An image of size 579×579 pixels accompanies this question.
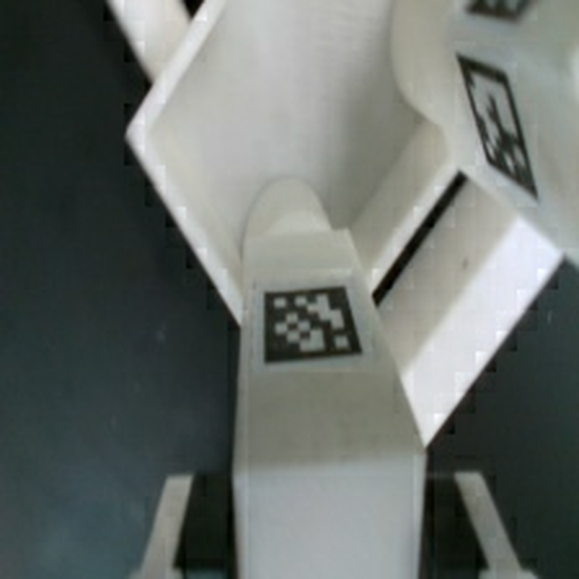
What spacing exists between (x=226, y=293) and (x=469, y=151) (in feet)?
0.241

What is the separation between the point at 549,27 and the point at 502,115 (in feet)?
0.061

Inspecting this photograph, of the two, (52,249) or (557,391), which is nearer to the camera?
(52,249)

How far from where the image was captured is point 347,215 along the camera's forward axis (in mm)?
154

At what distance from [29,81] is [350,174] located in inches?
4.21

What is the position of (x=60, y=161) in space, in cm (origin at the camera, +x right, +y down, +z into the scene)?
(-7.7, -2.3, 13.5)

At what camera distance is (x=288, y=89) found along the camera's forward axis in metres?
0.140

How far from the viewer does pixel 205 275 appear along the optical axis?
152 millimetres

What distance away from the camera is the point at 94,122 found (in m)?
0.134

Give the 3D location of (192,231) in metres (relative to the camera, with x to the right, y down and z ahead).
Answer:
(-0.029, -0.009, 0.118)

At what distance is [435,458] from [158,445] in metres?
0.122

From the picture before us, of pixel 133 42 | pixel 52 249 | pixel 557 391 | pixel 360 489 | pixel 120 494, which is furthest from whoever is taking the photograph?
pixel 557 391

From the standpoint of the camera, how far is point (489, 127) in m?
0.097

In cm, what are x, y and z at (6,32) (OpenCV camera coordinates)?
(-8.8, -4.4, 12.5)

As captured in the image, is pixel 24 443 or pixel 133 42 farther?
pixel 24 443

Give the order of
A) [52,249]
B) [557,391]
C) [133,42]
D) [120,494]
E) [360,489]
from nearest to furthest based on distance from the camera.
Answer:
[360,489], [133,42], [52,249], [120,494], [557,391]

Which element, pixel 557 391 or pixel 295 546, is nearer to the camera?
pixel 295 546

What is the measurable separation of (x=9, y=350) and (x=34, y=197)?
34 millimetres

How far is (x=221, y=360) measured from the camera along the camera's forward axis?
0.160m

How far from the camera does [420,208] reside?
12.9 centimetres

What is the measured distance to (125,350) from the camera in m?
0.153

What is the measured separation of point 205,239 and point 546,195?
0.086 meters

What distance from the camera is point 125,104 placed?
135 mm
